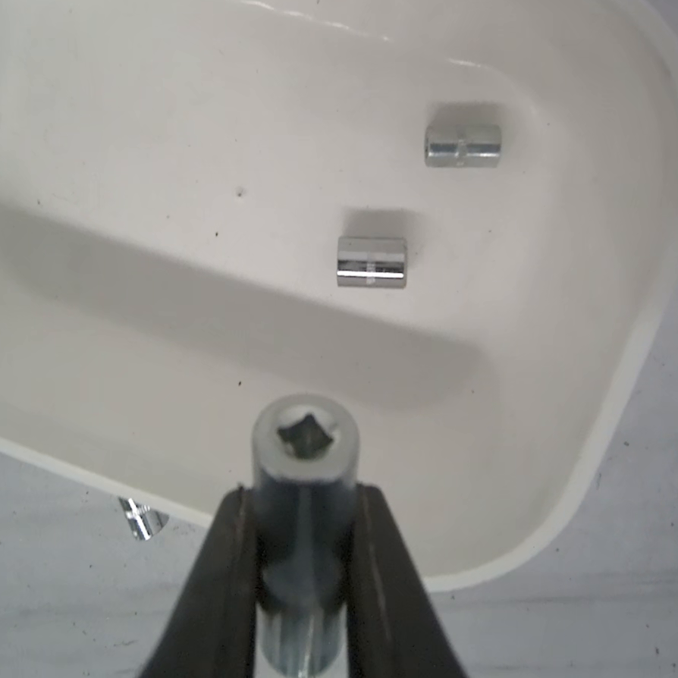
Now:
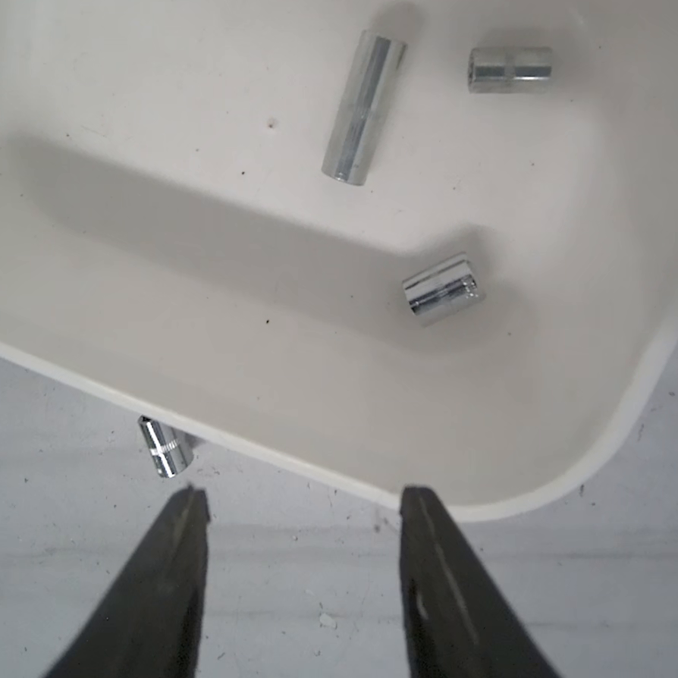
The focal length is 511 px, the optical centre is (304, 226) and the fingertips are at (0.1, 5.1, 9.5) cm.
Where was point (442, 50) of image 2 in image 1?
[399, 124]
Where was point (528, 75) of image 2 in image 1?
[479, 151]
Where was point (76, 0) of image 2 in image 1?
[45, 74]
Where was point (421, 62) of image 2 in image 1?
[379, 135]
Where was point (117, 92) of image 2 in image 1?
[87, 162]
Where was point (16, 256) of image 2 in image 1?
out of view
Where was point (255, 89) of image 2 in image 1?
[223, 159]
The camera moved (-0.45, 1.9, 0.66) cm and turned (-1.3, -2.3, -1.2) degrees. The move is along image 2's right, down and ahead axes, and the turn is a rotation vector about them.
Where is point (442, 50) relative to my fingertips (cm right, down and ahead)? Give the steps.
In image 1: (399, 124)
Lens distortion: small, but non-square pixels can throw off triangulation
Estimated depth ~ 17.7 cm
Right of the camera ~ 4.8 cm
Down from the camera ~ -5.7 cm
From the fingertips = (right, down, depth) - fingertips = (4.8, -5.7, 17.7) - (0.1, 5.1, 9.5) = (4.7, -10.8, 8.2) cm
Between the fingers? no
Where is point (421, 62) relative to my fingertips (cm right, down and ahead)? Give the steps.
In image 1: (379, 135)
Lens distortion: small, but non-square pixels can throw off triangulation
Estimated depth ~ 17.9 cm
Right of the camera ~ 4.1 cm
Down from the camera ~ -5.4 cm
From the fingertips = (right, down, depth) - fingertips = (4.1, -5.4, 17.9) - (0.1, 5.1, 9.5) = (4.0, -10.5, 8.4) cm
Between the fingers? no
